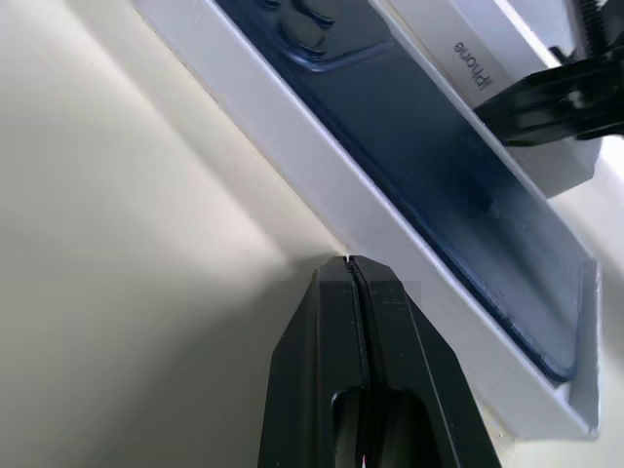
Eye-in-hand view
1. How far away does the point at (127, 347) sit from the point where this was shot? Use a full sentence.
From the lens, the point at (127, 347) is about 2.9 inches away.
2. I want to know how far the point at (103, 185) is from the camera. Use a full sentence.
In this image, the depth of the point at (103, 185) is roughly 3.3 inches.
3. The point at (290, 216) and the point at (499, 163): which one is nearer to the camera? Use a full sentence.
Looking at the point at (290, 216) and the point at (499, 163), what sits nearer the lens is the point at (290, 216).
